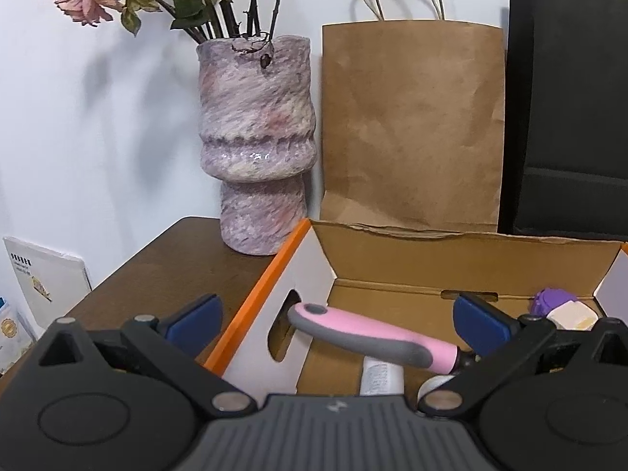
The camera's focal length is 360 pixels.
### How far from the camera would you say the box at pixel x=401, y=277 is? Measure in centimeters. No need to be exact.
About 34 centimeters.

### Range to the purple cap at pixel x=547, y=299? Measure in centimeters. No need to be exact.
About 29 centimeters.

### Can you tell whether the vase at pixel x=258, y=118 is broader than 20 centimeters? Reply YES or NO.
NO.

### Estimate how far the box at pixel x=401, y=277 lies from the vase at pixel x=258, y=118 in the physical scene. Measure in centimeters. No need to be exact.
About 21 centimeters.

